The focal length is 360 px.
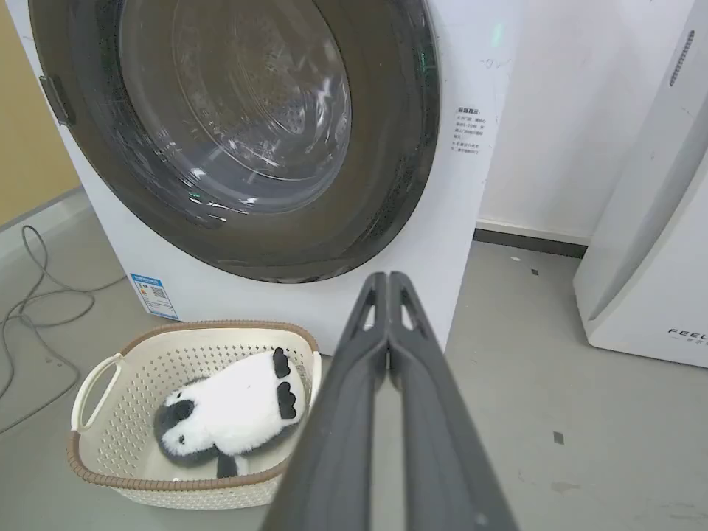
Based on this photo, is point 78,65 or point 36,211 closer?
point 78,65

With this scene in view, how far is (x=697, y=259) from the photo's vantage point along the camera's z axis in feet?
1.712

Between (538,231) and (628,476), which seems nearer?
(628,476)

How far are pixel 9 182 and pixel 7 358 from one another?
1.697 ft

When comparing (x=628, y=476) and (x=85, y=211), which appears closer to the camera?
(x=628, y=476)

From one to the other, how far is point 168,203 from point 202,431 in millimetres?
327

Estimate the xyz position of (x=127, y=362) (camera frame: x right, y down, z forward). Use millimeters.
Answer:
(-335, 144, 558)

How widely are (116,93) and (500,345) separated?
2.541ft

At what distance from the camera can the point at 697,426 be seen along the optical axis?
58.1cm

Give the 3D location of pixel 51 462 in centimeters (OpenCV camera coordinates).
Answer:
(-47.4, 30.8, 58.2)

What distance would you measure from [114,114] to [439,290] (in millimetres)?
494

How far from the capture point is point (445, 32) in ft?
1.062

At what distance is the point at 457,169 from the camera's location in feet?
1.306

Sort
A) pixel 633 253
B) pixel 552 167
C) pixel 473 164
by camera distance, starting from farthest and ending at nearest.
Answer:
pixel 552 167
pixel 633 253
pixel 473 164

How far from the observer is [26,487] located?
55.0 centimetres

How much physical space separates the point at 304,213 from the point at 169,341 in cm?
32.0

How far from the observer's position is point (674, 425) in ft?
1.920

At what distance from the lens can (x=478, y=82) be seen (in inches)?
13.37

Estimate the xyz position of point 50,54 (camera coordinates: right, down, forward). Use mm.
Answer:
(-360, -250, 435)

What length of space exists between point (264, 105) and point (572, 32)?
25.53 inches

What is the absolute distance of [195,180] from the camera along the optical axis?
53.7 centimetres

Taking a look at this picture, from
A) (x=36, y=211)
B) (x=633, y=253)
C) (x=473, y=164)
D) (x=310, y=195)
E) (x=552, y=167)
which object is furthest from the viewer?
(x=36, y=211)

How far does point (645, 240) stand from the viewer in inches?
22.65
